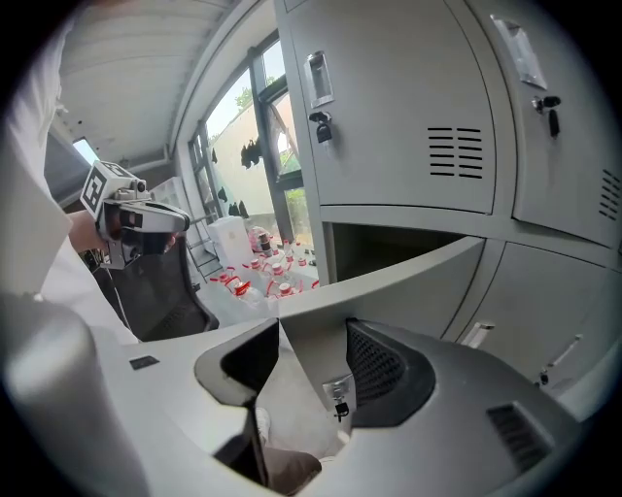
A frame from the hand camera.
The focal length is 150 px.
Are the camera and the door at (408, 267) separated by more than 2 inches? yes
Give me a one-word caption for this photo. Lockers
Tell me: the point at (184, 255) or the point at (267, 130), which is nearer the camera? the point at (184, 255)
Report the depth value at the point at (263, 134). Report lengths in inches. 42.0 inches
What depth would a depth sensor at the camera report for the point at (284, 154) in inches? 45.5 inches
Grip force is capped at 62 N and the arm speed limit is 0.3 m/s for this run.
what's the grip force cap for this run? 62 N
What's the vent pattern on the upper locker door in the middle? It has two side-by-side columns of short horizontal slots.
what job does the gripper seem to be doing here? Opening or closing a locker door
